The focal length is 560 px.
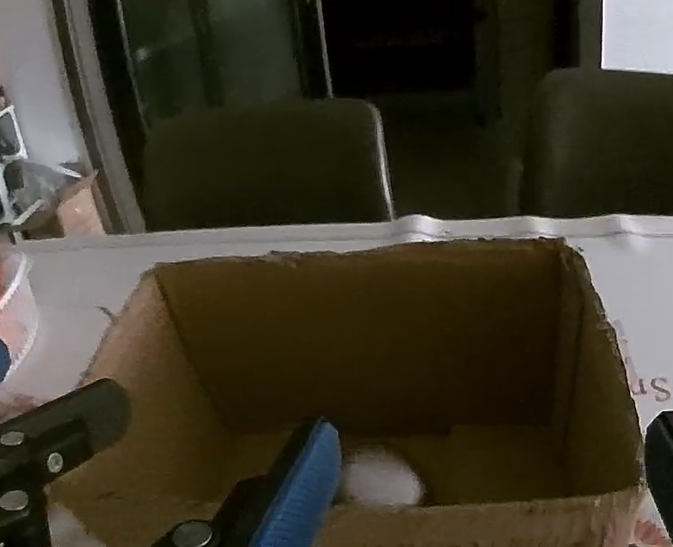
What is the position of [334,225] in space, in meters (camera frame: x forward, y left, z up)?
(0.629, 0.003, 0.054)

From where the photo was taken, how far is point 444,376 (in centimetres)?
31.2

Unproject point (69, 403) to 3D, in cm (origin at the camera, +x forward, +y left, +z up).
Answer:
(13.5, 7.4, -3.3)

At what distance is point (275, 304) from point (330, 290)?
34mm

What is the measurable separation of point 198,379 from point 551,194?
0.554 meters

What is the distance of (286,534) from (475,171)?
5.490 ft

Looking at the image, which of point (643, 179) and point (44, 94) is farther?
point (44, 94)

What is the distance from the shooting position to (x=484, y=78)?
1.487m

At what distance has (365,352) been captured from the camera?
1.023 ft

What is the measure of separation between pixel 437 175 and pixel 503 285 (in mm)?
1467

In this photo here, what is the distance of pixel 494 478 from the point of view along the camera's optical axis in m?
0.303

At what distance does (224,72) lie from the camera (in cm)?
155.6

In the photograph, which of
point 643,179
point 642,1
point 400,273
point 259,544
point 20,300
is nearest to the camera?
point 259,544

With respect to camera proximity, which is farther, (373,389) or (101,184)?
(101,184)

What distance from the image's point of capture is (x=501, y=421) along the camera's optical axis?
0.327 metres

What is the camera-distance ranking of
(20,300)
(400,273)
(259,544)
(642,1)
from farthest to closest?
(642,1), (20,300), (400,273), (259,544)

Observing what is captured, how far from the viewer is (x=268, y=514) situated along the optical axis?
8.3 cm

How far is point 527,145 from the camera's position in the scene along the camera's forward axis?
721mm

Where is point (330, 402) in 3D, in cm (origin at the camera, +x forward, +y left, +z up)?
(34.3, 0.6, -8.0)

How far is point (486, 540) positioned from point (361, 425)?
7.78 inches

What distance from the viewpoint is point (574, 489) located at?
0.863 ft

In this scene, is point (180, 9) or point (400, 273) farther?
point (180, 9)

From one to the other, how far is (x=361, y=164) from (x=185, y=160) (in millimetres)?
252
